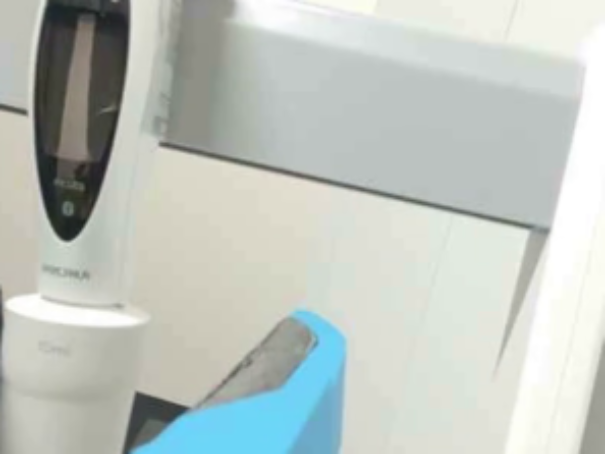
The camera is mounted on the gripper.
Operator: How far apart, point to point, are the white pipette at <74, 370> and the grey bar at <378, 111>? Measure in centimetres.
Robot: 10.9
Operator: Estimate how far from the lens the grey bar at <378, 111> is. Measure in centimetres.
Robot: 19.7
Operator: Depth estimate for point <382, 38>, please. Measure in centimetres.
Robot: 19.8
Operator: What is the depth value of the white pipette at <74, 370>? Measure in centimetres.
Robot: 16.6
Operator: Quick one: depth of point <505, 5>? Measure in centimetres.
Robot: 32.1
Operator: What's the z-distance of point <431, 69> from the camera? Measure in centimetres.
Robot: 19.6
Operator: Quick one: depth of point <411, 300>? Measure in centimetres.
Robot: 35.5
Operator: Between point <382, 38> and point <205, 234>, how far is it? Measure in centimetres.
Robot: 88.2
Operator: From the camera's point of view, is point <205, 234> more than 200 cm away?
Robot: No.
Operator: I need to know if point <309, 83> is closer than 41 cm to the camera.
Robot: Yes.
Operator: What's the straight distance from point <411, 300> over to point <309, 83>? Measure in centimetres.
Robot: 18.5
